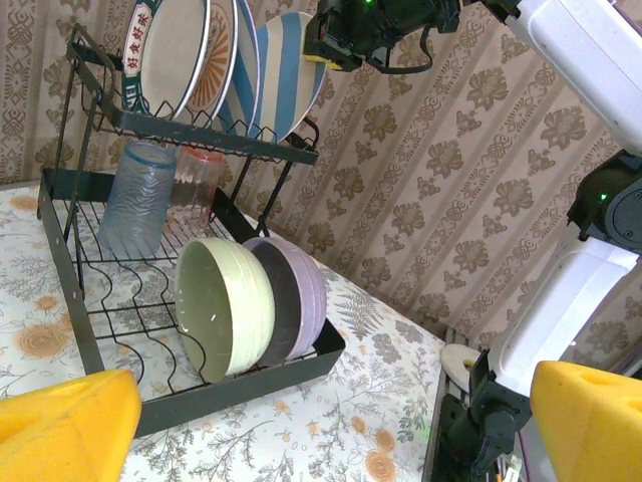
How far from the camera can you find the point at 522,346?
0.43 m

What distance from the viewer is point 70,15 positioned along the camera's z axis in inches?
22.18

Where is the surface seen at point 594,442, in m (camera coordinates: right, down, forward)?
(0.050, 0.037, 0.072)

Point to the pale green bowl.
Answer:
(223,306)

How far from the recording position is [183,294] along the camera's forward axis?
469 mm

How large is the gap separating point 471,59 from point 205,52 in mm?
491

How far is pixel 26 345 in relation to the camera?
1.292 ft

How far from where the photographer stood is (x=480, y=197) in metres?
0.72

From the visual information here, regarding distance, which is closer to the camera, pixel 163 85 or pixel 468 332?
pixel 163 85

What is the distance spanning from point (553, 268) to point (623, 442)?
1.288 feet

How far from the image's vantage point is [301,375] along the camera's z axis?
470 mm

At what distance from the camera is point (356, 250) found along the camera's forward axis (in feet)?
2.76

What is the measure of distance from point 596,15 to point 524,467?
569mm

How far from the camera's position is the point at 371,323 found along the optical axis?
70.3cm

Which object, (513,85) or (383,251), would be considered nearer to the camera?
(513,85)

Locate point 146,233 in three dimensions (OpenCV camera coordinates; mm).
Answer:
(-243, -11, 532)

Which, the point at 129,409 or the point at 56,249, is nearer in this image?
the point at 129,409

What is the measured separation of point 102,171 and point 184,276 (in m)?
0.45
